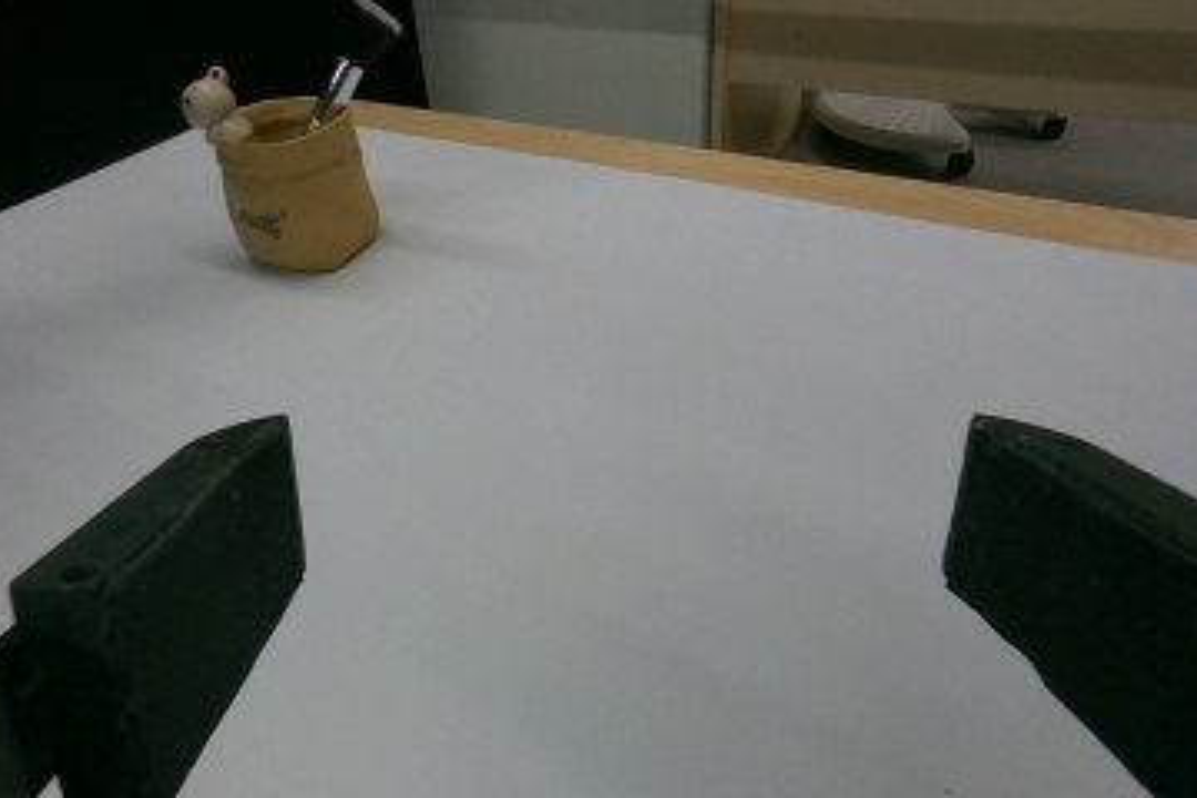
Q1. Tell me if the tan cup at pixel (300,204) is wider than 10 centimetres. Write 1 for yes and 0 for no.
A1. 0

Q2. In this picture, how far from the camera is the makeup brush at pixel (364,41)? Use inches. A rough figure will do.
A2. 15 inches

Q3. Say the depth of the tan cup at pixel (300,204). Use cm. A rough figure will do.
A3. 39 centimetres

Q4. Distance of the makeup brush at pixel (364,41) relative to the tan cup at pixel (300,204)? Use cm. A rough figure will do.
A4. 9 centimetres

